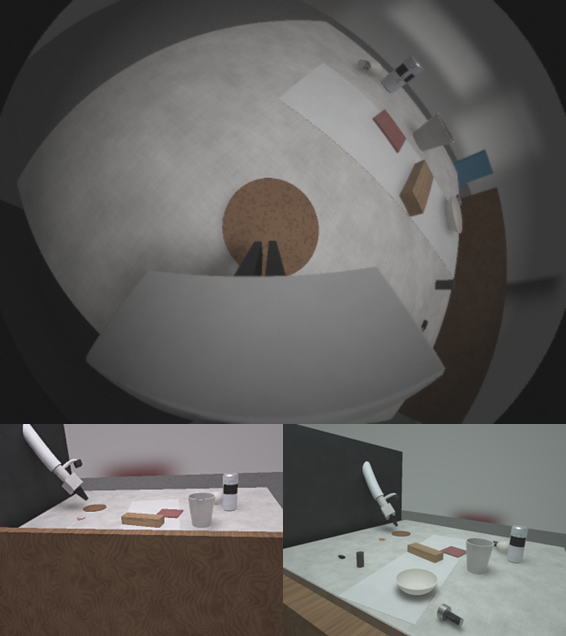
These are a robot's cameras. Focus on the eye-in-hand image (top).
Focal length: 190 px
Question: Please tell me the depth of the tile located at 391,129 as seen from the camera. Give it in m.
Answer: It's roughly 0.321 m from the lens.

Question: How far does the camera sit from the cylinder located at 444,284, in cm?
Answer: I'd say 27.5 cm.

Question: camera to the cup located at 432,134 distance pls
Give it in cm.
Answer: I'd say 32.7 cm.

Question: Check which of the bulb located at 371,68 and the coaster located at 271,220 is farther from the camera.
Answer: It's the bulb.

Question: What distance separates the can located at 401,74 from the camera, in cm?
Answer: 33.2 cm, roughly.

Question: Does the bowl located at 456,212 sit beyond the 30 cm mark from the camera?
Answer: Yes

